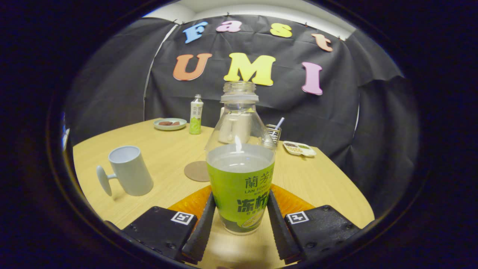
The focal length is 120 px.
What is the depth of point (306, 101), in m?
0.659
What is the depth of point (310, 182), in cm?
27.8
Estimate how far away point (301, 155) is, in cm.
47.7
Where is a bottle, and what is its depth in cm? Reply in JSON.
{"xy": [241, 146], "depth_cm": 9.1}
